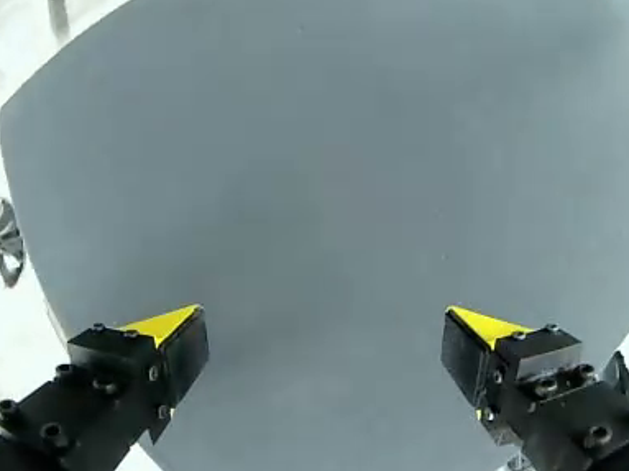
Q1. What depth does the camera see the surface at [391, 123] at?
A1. 30.4 cm, roughly.

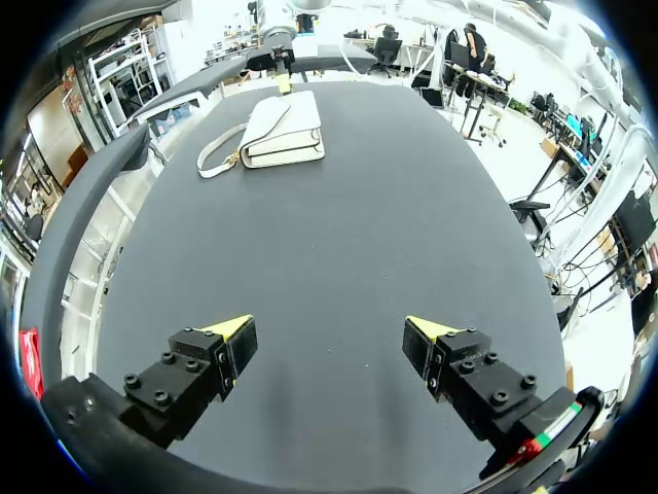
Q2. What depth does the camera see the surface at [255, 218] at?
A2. 28.1 cm, roughly.

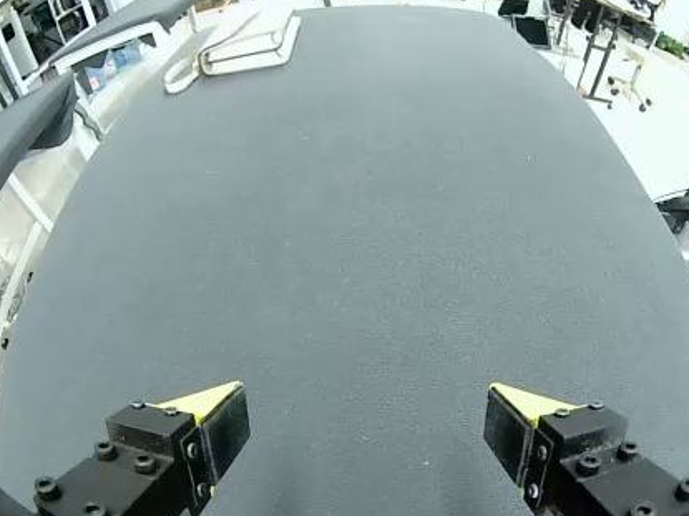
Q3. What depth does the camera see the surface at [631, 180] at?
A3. 29.6 cm, roughly.

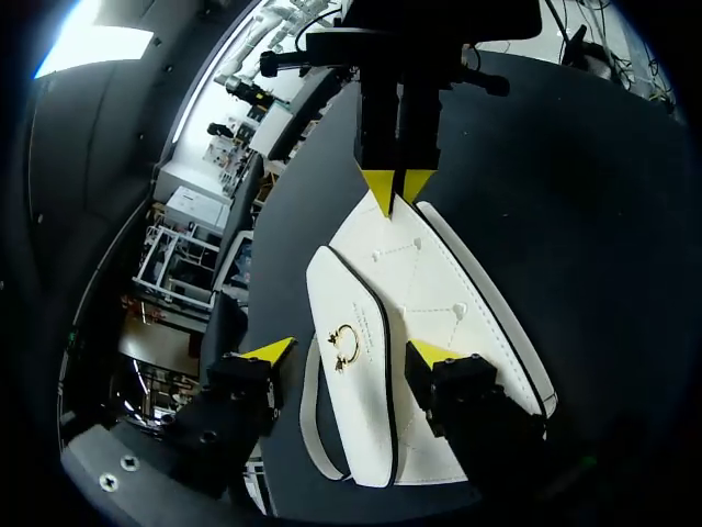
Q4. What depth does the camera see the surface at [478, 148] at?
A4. 17.3 cm, roughly.

